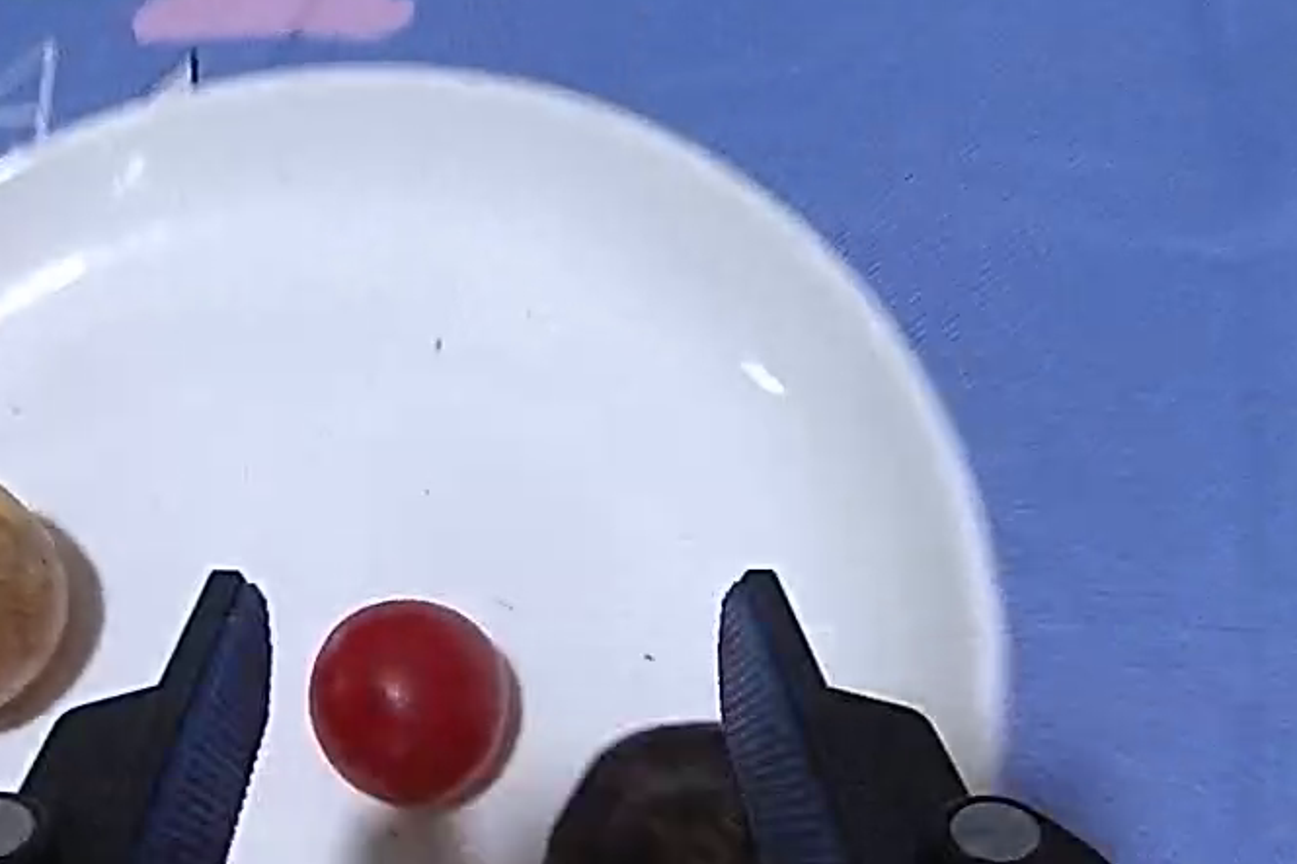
Question: If I put my fingers on the left side of the dark purple-brown fruit at (660, 863), from the camera's view, are they between the dark purple-brown fruit at (660, 863) and the small bright red tomato-like fruit at (410, 701)?
Answer: Yes.

Question: In this photo, which edge of the small bright red tomato-like fruit at (410, 701) faces toward the dark purple-brown fruit at (660, 863): right or left?
Answer: Right.

Question: Picture a shutter sliding up over the image from the bottom. Which gets covered first: the small bright red tomato-like fruit at (410, 701) or the dark purple-brown fruit at (660, 863)?
Answer: The dark purple-brown fruit.

